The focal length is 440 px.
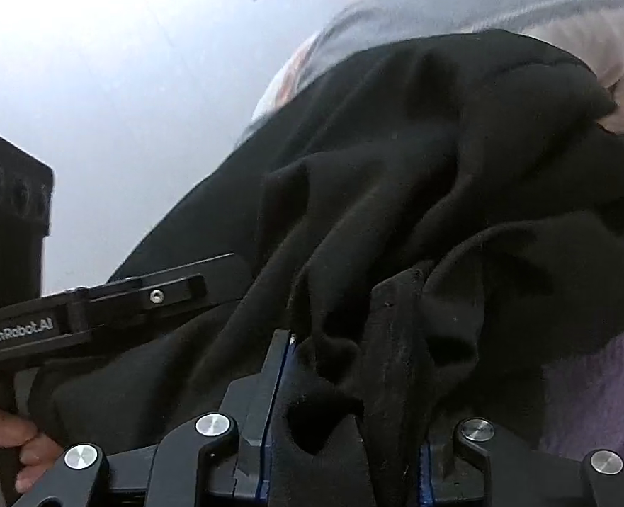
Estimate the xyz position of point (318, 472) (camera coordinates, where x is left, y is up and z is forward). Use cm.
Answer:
(-0.1, -4.5, 8.2)

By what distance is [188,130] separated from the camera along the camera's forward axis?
2.027 m

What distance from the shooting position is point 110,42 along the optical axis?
174.7 centimetres

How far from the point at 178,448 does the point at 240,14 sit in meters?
2.249

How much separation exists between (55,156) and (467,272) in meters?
2.181

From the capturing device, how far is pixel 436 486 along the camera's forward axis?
7.8 cm

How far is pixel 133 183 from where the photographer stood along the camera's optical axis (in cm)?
200.1

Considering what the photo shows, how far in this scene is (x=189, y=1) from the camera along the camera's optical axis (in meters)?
1.818

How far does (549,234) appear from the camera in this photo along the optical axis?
123 millimetres

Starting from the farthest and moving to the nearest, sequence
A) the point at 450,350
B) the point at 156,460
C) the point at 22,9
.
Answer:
the point at 22,9 > the point at 450,350 > the point at 156,460

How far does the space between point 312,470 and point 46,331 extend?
110 millimetres

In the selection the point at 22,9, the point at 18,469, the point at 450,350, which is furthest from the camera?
the point at 22,9

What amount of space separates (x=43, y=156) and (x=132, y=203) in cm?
52.5

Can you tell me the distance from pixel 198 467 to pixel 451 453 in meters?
0.056

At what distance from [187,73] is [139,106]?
0.280m

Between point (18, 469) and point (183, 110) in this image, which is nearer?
point (18, 469)

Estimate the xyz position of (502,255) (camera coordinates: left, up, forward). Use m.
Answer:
(-0.059, -0.001, 0.127)

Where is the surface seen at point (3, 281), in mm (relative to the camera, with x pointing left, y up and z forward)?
(143, -14, 164)

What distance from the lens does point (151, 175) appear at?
2.023m

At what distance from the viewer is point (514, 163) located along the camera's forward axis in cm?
12.7

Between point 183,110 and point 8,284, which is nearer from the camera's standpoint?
point 8,284

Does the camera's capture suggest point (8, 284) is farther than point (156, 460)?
Yes

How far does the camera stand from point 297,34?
81.32 inches
